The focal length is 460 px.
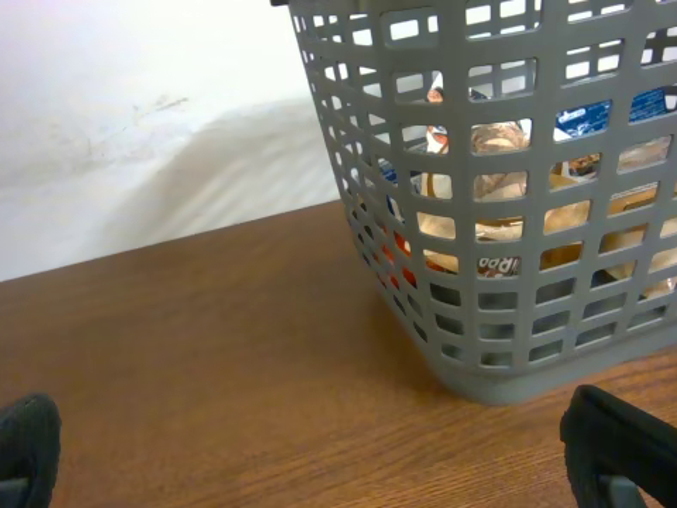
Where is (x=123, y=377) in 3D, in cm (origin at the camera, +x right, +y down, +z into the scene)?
(-18.5, 10.6, 38.8)

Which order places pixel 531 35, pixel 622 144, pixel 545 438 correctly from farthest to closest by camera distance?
1. pixel 545 438
2. pixel 622 144
3. pixel 531 35

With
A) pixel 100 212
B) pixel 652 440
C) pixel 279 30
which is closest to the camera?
pixel 652 440

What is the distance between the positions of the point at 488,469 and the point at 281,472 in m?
0.126

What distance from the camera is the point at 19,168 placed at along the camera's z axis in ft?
1.730

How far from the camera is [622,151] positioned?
0.661 feet

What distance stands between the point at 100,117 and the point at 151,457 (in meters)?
0.394

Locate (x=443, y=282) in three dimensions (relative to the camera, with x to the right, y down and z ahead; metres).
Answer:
(0.057, 0.016, 0.249)

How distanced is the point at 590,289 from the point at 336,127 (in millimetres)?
183

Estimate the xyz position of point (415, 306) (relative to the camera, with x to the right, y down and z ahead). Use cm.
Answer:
(5.1, 3.6, 30.9)

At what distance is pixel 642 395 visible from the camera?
0.294m

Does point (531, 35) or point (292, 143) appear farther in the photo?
point (292, 143)

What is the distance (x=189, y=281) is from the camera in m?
0.511

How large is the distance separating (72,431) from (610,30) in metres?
0.411

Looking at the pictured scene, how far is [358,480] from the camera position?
0.275 meters

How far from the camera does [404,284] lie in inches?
11.82

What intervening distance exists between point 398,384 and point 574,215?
17.4 cm

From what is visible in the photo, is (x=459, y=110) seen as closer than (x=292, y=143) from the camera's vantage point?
Yes

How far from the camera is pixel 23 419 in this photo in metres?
0.081

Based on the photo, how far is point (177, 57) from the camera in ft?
1.683

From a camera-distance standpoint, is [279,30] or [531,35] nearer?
[531,35]

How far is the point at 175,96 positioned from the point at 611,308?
48.8cm

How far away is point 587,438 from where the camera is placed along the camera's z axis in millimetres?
87
